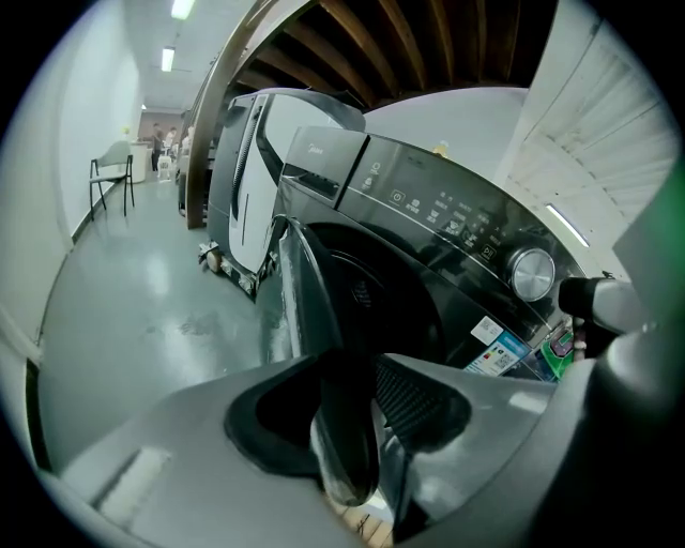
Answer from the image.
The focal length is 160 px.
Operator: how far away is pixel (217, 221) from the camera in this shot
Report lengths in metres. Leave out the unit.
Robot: 0.691
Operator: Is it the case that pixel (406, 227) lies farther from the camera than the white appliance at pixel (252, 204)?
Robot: No
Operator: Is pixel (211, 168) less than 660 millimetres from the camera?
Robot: No
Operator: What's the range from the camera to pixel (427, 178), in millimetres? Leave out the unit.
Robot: 173
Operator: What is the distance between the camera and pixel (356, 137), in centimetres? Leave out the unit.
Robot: 20.4
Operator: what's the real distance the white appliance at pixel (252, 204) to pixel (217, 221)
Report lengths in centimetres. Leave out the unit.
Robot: 30.6
